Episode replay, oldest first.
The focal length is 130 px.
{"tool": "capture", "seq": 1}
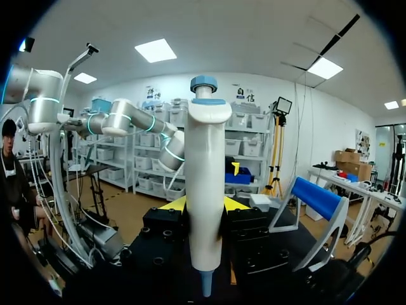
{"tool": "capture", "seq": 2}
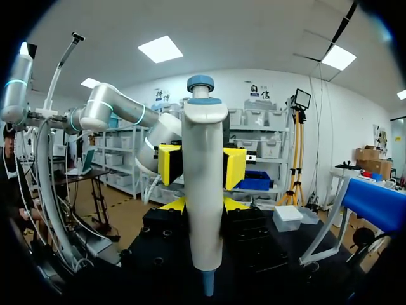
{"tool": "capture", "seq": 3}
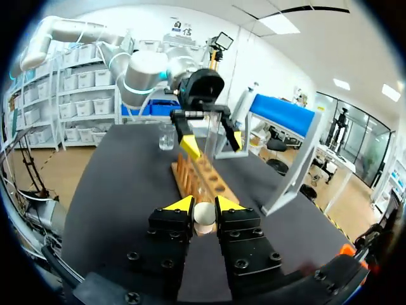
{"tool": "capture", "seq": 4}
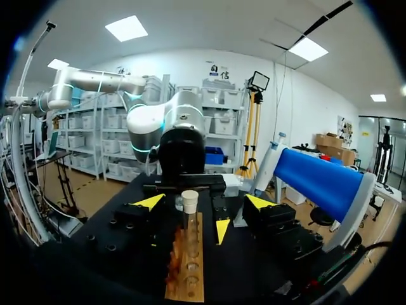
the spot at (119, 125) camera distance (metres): 1.9
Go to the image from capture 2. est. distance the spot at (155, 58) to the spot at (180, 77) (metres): 0.8
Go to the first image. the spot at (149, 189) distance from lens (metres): 2.3
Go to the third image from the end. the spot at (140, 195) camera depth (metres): 2.4
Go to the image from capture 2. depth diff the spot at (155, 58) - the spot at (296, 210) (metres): 1.4
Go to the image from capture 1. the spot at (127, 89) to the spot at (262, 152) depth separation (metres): 0.6
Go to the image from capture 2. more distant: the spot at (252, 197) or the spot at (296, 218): spot at (252, 197)
